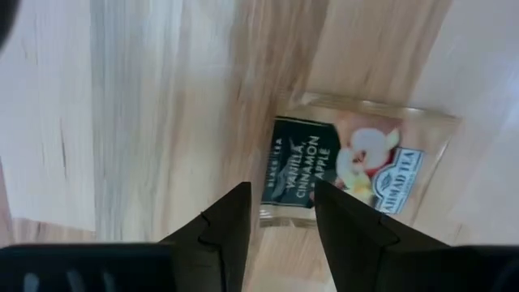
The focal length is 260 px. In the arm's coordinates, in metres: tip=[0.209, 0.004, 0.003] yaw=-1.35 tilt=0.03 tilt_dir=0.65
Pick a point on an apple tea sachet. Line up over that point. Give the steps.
Apple tea sachet: at (366, 145)
Where the gripper would land: (283, 182)
Error right in the image ≈ 0.036 m
Error up in the image ≈ 0.018 m
Image right, in the arm's axes = (cos(yaw), sin(yaw)) = (cos(-1.35), sin(-1.35)) = (0.219, -0.976)
Image up, in the arm's axes = (-sin(yaw), cos(yaw)) = (0.976, 0.219)
Move = error right · image right + error up · image up = 0.036 · (0.219, -0.976) + 0.018 · (0.976, 0.219) = (0.025, -0.031) m
Goal = tip + move = (0.209, 0.004) + (0.025, -0.031) = (0.234, -0.027) m
Distance to move = √(0.025² + (-0.031)²) = 0.040 m
Lined up already (within 0.02 m)? 0.040 ≥ 0.02, so no
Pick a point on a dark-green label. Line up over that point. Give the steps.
Dark-green label: at (305, 145)
Where the gripper would land: (283, 182)
Error right in the image ≈ 0.009 m
Error up in the image ≈ 0.018 m
Image right, in the arm's axes = (cos(yaw), sin(yaw)) = (cos(-1.35), sin(-1.35)) = (0.219, -0.976)
Image up, in the arm's axes = (-sin(yaw), cos(yaw)) = (0.976, 0.219)
Move = error right · image right + error up · image up = 0.009 · (0.219, -0.976) + 0.018 · (0.976, 0.219) = (0.020, -0.005) m
Goal = tip + move = (0.209, 0.004) + (0.020, -0.005) = (0.229, -0.001) m
Distance to move = √(0.020² + (-0.005)²) = 0.021 m
Lined up already (within 0.02 m)? 0.021 ≥ 0.02, so no
